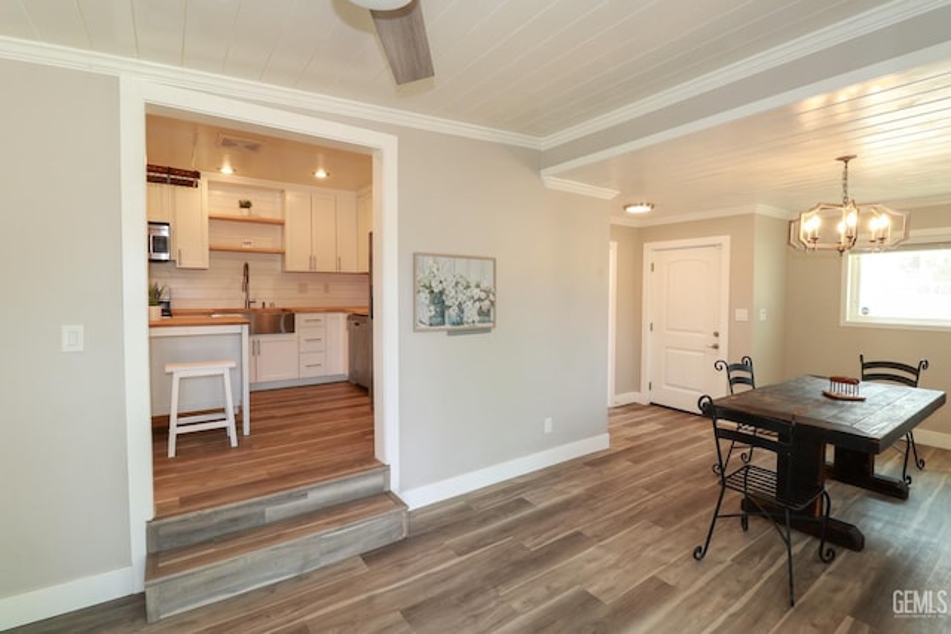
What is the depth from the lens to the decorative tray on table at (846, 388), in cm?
323.5
